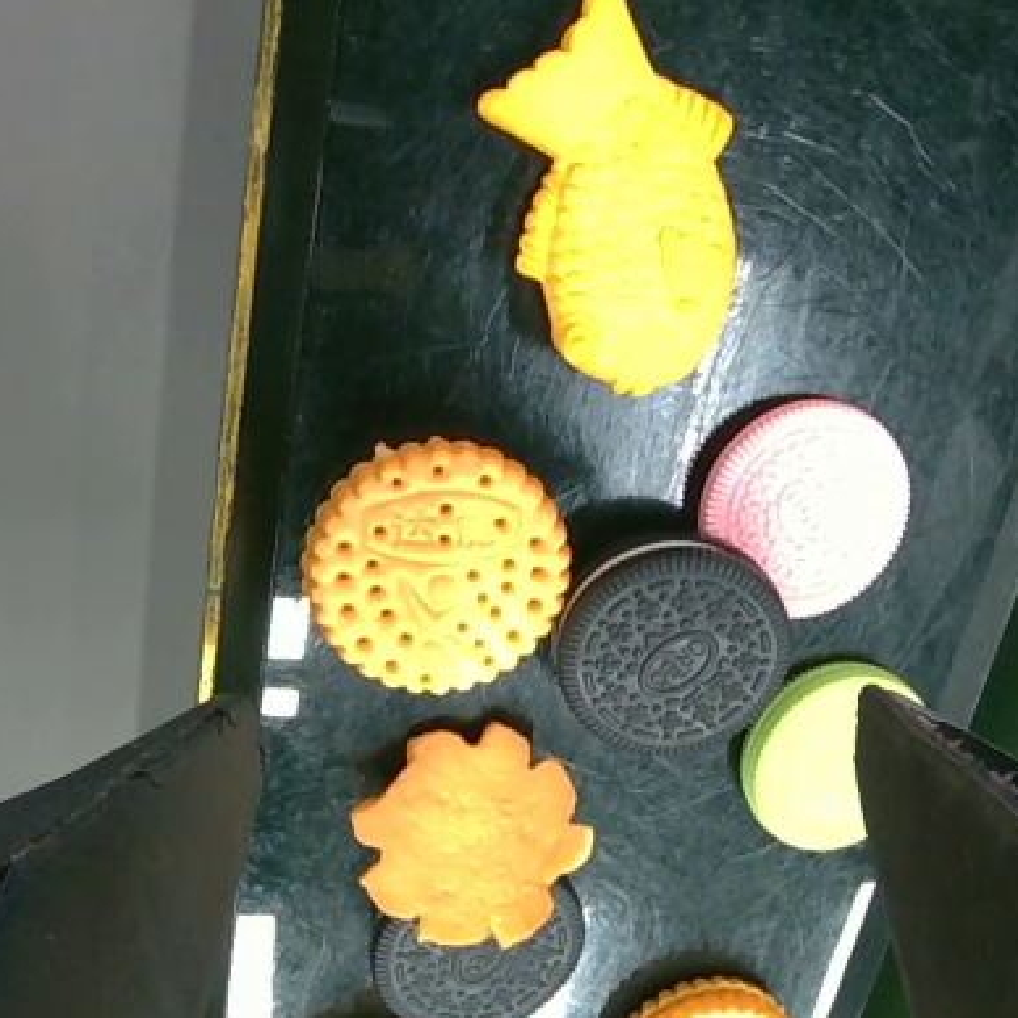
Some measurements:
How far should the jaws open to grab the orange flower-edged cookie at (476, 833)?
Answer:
1.5 in
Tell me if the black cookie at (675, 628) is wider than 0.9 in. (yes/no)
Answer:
yes
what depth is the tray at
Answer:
7.5 in
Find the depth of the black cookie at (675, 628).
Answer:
7.6 in
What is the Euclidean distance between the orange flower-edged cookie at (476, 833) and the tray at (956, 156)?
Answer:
6.2 in
